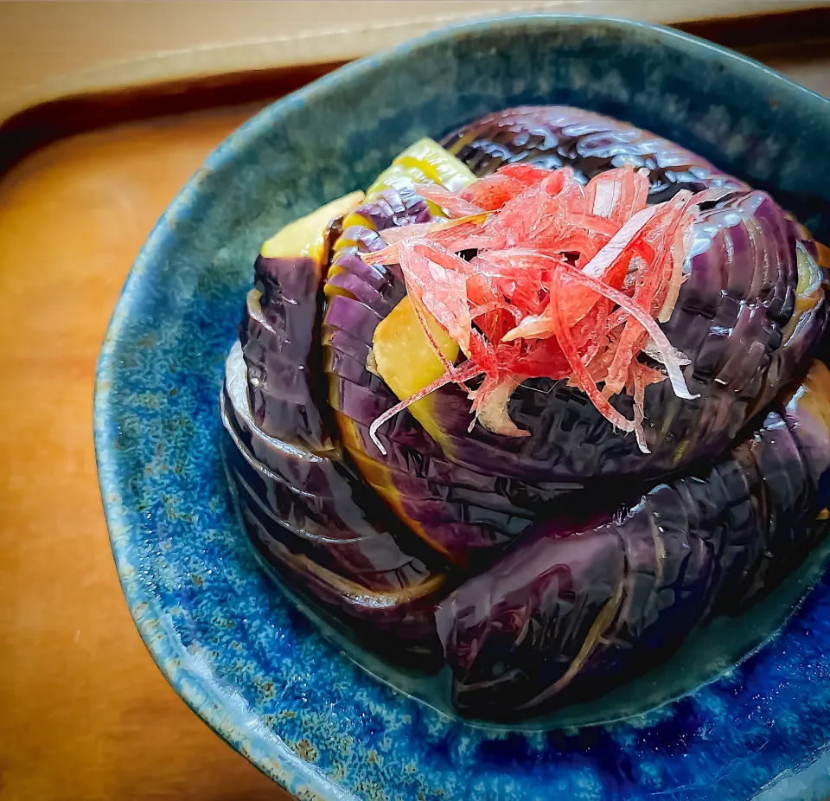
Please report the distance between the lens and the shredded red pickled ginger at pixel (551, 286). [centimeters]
14 centimeters
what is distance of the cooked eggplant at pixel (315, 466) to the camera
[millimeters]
167 millimeters
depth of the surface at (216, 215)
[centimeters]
20 centimeters
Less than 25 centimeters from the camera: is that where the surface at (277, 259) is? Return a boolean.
True
